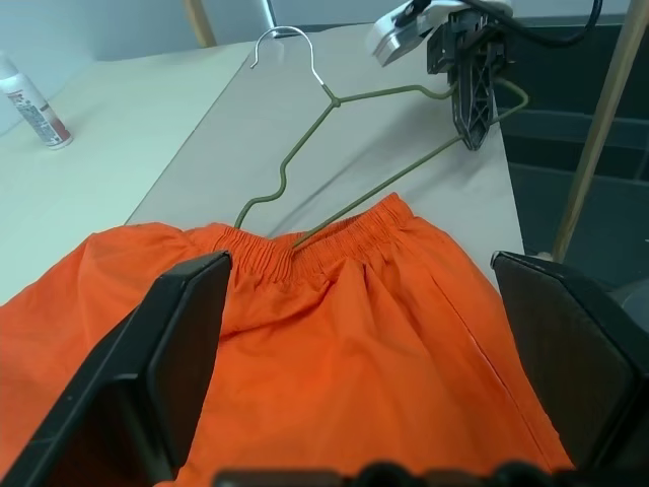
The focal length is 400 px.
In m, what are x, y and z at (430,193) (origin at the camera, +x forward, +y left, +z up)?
(0.353, -0.095, 0.044)

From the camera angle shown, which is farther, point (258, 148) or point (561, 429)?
point (258, 148)

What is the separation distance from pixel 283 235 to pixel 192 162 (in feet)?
0.69

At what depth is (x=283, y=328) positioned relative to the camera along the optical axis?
273 mm

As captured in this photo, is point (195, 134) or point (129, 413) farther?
point (195, 134)

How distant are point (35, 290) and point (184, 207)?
0.485ft

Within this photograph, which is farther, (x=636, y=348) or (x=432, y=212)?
(x=432, y=212)

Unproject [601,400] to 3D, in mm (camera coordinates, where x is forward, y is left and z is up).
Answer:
(66, -47, -27)

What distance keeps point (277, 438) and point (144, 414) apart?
0.588 ft

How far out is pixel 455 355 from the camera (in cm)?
22.6

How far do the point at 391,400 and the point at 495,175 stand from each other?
0.23 meters

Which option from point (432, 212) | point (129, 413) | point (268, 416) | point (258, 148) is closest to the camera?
point (129, 413)

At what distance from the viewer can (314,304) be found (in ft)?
0.92

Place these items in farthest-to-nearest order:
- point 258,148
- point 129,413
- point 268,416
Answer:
point 258,148 → point 268,416 → point 129,413

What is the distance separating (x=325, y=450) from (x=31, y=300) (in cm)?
27.4

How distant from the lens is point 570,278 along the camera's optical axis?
0.08 meters

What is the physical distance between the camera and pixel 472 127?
1.095 feet

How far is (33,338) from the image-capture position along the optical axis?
29.6 cm

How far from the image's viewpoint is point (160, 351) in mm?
64

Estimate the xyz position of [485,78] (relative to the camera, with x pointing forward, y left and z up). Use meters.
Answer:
(0.333, -0.137, 0.139)

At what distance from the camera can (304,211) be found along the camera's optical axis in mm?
368

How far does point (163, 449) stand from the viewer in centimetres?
6.7

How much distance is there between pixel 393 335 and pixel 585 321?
176 millimetres
